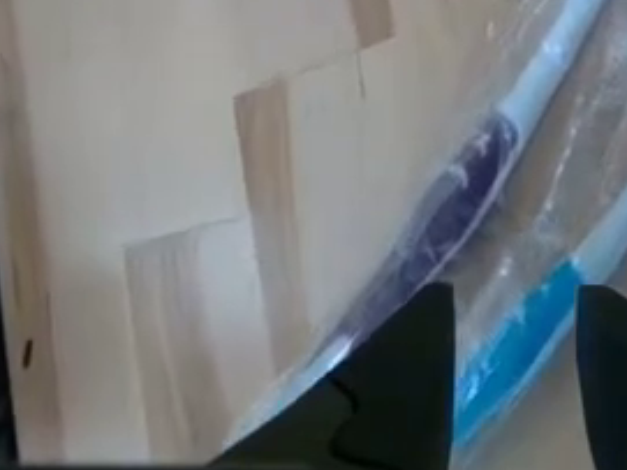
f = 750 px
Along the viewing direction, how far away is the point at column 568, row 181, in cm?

12.1 centimetres

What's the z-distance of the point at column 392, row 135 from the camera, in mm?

143 millimetres

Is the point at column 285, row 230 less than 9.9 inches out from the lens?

yep

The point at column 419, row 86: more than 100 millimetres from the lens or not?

yep

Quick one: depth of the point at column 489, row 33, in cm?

12.9 centimetres

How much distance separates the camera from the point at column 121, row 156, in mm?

194 millimetres

